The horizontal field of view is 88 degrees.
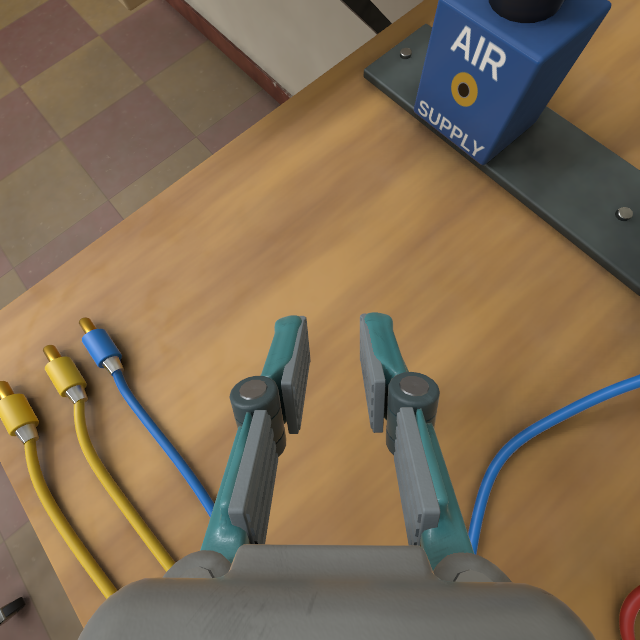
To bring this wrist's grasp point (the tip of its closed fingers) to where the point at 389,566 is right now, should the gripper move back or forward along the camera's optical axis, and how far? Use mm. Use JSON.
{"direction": "back", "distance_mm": 83}

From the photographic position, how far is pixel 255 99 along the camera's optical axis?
1.239 metres

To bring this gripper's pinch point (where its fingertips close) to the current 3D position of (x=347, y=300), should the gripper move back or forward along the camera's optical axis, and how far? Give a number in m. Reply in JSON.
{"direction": "forward", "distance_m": 0.105}

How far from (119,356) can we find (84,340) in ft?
0.081

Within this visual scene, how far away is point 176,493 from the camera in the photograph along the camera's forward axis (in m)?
0.214

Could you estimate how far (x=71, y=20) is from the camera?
1.428 meters

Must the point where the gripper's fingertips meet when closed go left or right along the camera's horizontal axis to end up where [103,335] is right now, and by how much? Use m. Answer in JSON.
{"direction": "left", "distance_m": 0.159}

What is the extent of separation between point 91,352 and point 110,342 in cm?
1.3

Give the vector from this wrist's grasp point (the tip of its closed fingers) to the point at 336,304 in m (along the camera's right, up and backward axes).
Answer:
(0.006, 0.027, -0.104)

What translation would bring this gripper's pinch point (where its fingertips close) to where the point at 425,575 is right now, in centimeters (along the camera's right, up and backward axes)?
(1.0, -2.4, 8.5)

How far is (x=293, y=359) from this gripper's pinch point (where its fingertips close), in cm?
2.5

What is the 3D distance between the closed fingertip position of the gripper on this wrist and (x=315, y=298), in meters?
0.112

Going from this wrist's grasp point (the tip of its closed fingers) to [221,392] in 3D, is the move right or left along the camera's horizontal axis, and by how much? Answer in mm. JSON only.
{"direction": "left", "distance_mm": 74}

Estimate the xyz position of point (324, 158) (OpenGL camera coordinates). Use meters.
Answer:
(0.004, 0.133, -0.274)

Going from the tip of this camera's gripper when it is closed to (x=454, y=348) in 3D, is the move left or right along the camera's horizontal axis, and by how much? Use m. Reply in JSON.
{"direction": "right", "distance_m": 0.086}

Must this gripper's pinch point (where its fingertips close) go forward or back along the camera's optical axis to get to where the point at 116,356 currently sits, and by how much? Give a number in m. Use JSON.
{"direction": "forward", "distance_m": 0.097}

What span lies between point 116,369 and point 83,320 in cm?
4.7

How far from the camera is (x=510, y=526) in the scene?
19.6 centimetres

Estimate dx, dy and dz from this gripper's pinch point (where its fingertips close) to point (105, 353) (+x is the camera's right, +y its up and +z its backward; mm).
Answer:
(-152, -7, -91)

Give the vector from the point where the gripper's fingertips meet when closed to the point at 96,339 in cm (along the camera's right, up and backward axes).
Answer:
(-16.1, 0.2, -9.4)
